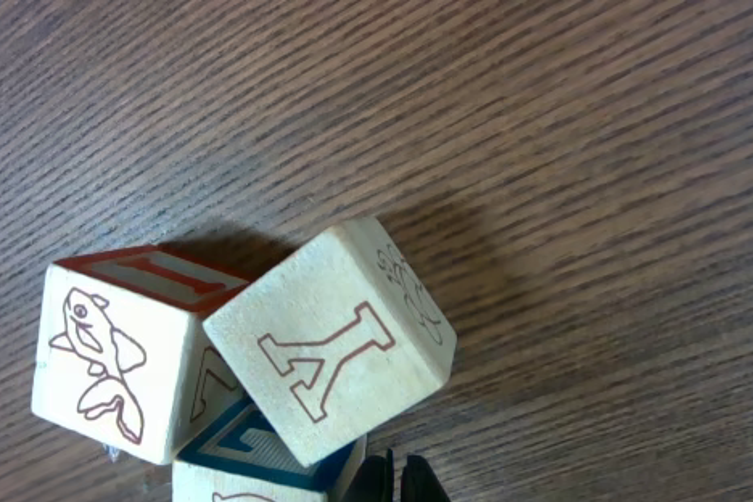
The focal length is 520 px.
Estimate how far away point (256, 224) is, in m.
0.112
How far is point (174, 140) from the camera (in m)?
0.112
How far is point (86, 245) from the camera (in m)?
0.121
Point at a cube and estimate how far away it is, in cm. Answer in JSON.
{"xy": [333, 338], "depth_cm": 8.2}
